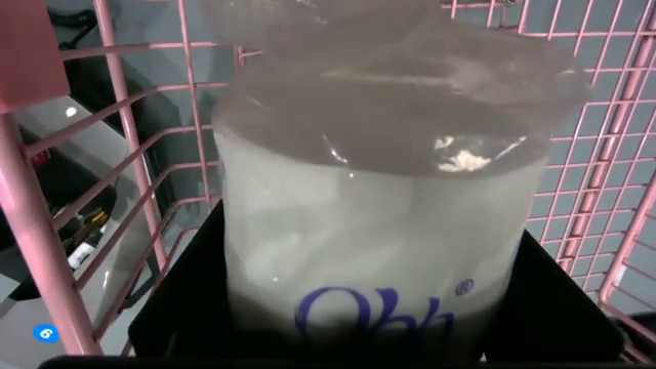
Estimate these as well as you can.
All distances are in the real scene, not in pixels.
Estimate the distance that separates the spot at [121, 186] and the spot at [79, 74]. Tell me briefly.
~23.3 cm
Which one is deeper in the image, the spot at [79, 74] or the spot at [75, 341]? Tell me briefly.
That's the spot at [79, 74].
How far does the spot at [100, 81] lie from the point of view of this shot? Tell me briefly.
The spot at [100, 81] sits about 67.2 cm away.
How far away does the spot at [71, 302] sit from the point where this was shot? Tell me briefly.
Depth: 10.8 cm.
